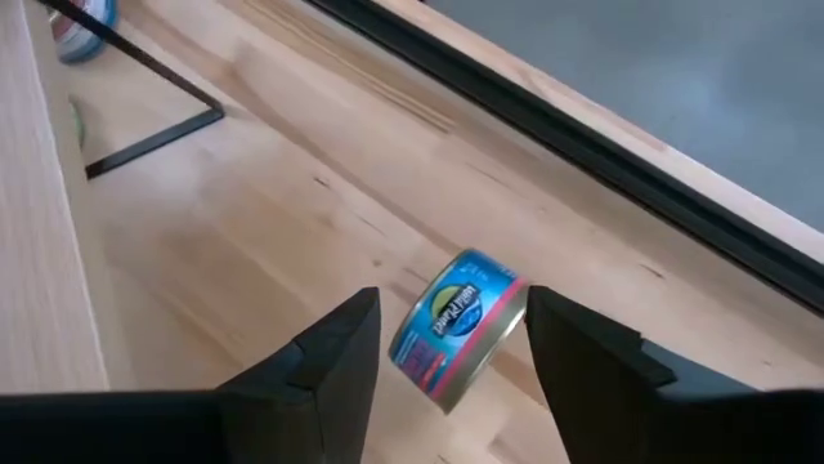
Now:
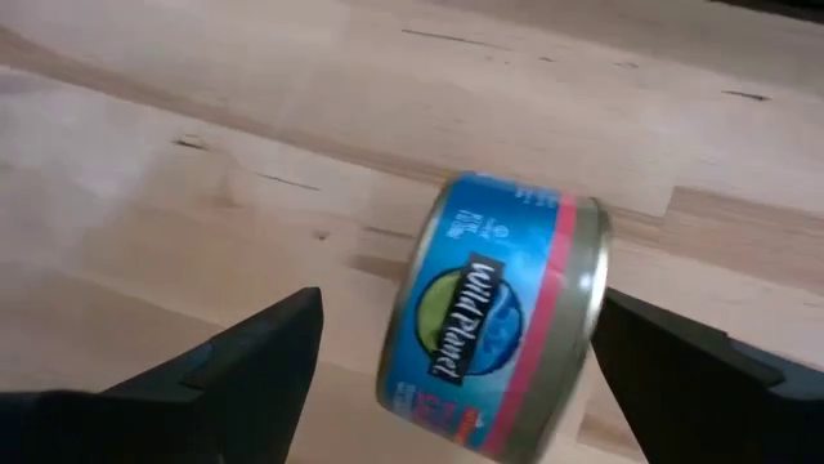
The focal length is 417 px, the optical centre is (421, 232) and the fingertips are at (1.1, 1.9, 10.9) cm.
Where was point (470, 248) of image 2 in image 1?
[468, 278]
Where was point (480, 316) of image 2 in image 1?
[462, 308]
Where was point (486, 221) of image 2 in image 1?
[479, 270]
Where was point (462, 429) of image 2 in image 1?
[432, 367]
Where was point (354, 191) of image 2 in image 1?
[406, 244]
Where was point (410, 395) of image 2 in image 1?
[413, 339]
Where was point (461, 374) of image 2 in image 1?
[444, 333]
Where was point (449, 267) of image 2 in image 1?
[456, 283]
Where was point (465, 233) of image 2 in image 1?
[468, 272]
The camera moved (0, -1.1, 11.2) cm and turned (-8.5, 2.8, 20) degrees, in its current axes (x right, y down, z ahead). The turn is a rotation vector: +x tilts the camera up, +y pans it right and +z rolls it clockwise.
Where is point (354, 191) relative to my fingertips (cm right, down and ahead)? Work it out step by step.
Match in image 1: (406, 244)
Lens distortion: small
Without the rotation = (406, 244) rotated by (8.5, -2.8, -20) degrees = (380, 191)
Shift in x = 380 - 354 = 26 px
Pixels from centre = 380 - 421 = -41 px
Depth = (focal length * move right - pixels from centre * move ahead) / shift = (417 * 0 - (-41) * 11.2) / 26 = (0 - (-459.2)) / 26 = 459.2 / 26 = 17.7 cm
Right of the camera = (x - centre x) * depth / focal length = (354 - 421) * 17.7 / 417 = -2.8 cm
Down from the camera = (y - centre y) * depth / focal length = (191 - 232) * 17.7 / 417 = -1.7 cm
From the fingertips = (right, down, depth) - fingertips = (-2.8, -1.7, 17.7) - (1.1, 1.9, 10.9) = (-3.9, -3.6, 6.8) cm
Between the fingers? no
